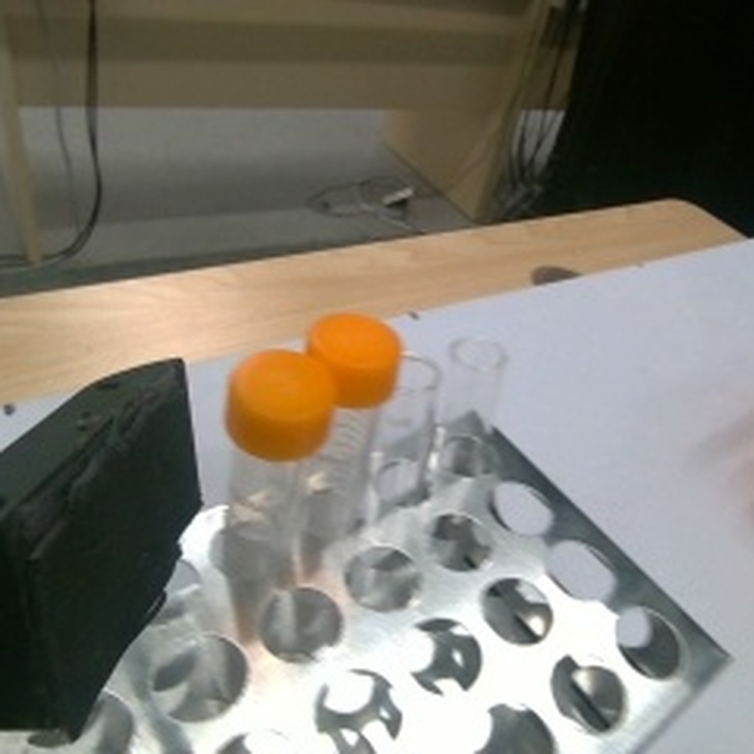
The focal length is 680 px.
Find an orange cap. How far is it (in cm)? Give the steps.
Pixel: (284, 387)
Endpoints: (281, 350), (281, 460)
Apparent size = 460 − 350 = 110 px
Real size ≈ 2.2 cm
Distance from the camera = focal length × real size ÷ apparent size = 680 × 2.2 ÷ 110 = 13.6 cm
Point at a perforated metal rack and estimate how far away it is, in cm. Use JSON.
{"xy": [475, 636], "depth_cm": 15.9}
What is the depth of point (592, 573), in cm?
18.0
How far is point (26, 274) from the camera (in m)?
1.416
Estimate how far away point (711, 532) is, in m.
0.305
